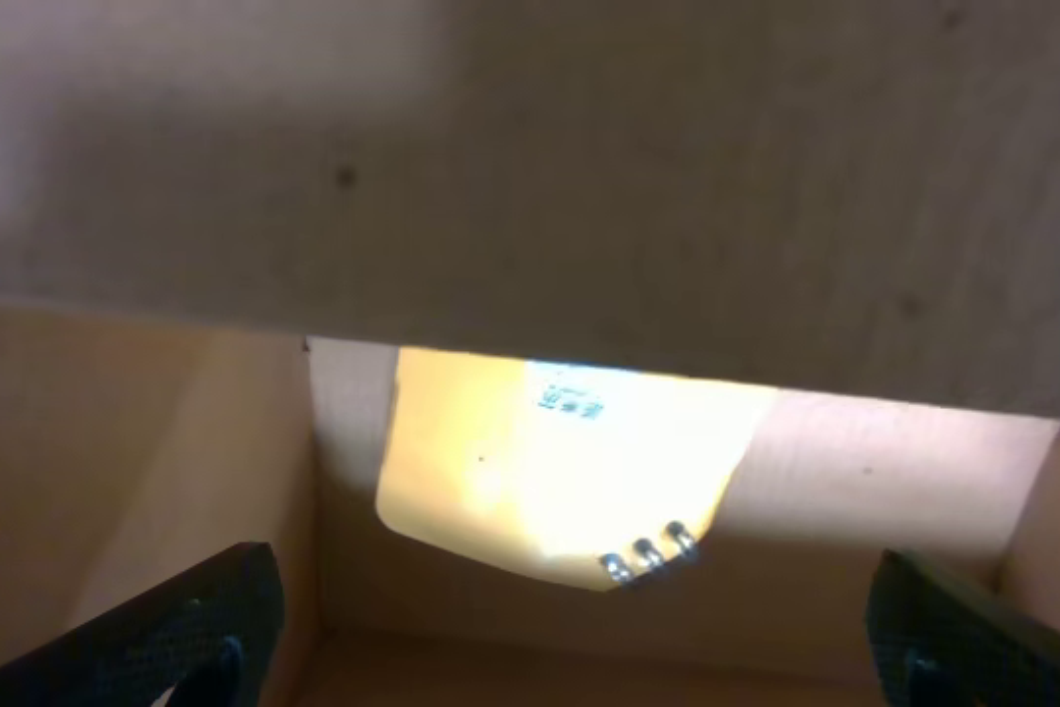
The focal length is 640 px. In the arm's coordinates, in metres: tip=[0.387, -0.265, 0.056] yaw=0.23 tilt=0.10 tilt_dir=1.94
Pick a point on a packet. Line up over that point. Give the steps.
Packet: pixel (560, 472)
Where the gripper would land: (567, 433)
Gap right in the picture ≈ -0.001 m
Gap up in the picture ≈ -0.009 m
Picture right, in the arm's axes = (cos(yaw), sin(yaw)) = (cos(0.23), sin(0.23)) = (0.974, 0.228)
Picture up, in the arm's axes = (-sin(yaw), cos(yaw)) = (-0.228, 0.974)
Move = gap right · picture right + gap up · picture up = -0.001 · (0.974, 0.228) + (-0.009) · (-0.228, 0.974) = (0.001, -0.009) m
New position = tip + move = (0.387, -0.265) + (0.001, -0.009) = (0.388, -0.274) m
Distance to move = √(0.001² + (-0.009)²) = 0.009 m
Lined up before the move (within 0.02 m)? 0.009 < 0.02, so yes
